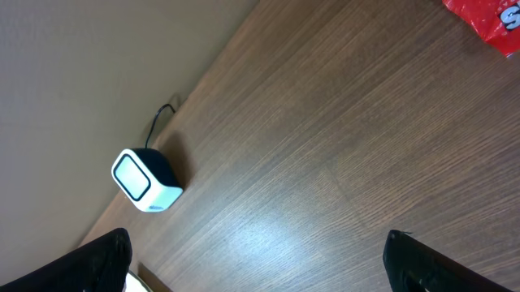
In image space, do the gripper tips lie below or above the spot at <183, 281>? above
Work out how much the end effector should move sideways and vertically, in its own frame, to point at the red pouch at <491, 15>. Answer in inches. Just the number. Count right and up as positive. [9.0, 3.2]
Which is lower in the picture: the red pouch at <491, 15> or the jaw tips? the jaw tips
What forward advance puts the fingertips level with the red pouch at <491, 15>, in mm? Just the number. 217
